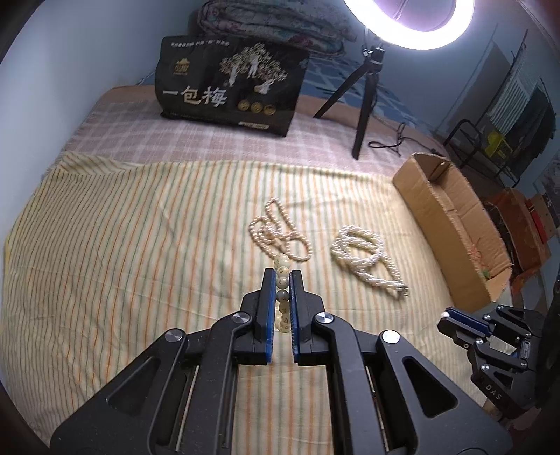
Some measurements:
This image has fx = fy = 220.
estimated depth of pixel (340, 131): 0.388 m
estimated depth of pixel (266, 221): 0.231 m
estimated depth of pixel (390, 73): 1.249 m
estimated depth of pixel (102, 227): 0.175 m
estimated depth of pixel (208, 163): 0.257 m
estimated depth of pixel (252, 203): 0.238 m
